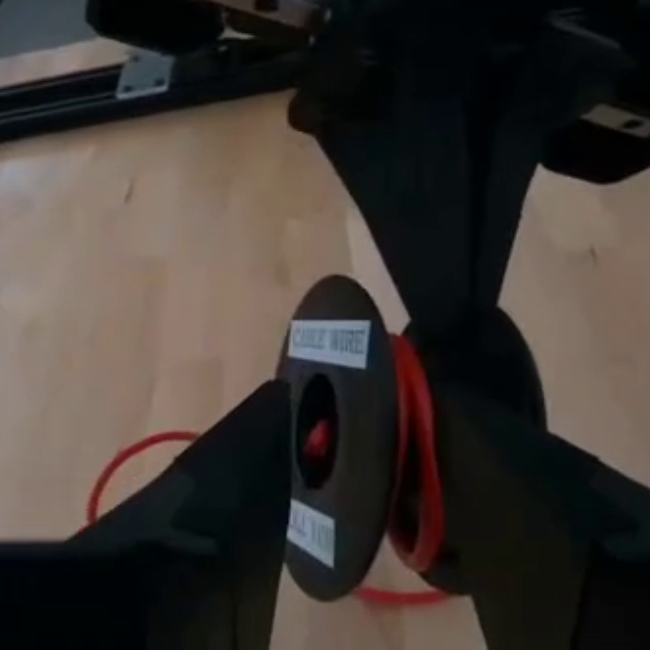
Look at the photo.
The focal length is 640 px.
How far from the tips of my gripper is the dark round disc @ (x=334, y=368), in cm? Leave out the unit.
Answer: 1.7
